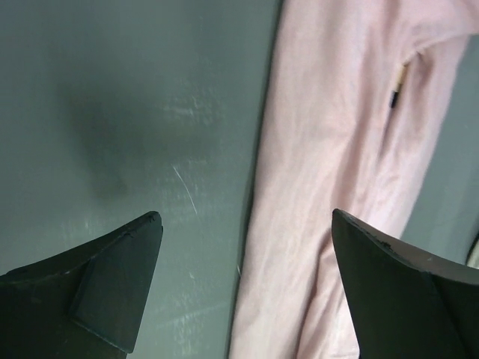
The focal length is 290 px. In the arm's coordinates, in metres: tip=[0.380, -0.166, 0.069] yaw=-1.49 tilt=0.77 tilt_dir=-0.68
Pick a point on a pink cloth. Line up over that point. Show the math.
Pink cloth: pixel (337, 149)
Where the gripper would land: (204, 189)
Offset right in the image: about 0.109 m
Offset up in the image: about 0.014 m
Image right, in the arm's axes = (cos(yaw), sin(yaw)) = (cos(-1.49), sin(-1.49)) = (0.081, -0.997)
Image up, in the arm's axes = (-sin(yaw), cos(yaw)) = (0.997, 0.081)
Move = offset right * image right + offset up * image up = 0.109 * (0.081, -0.997) + 0.014 * (0.997, 0.081) = (0.023, -0.108) m
Goal = tip + move = (0.380, -0.166) + (0.023, -0.108) = (0.403, -0.274) m
Distance to move = sqrt(0.023^2 + (-0.108)^2) = 0.110 m
Lined up before the move (within 0.02 m)? 0.110 >= 0.02, so no
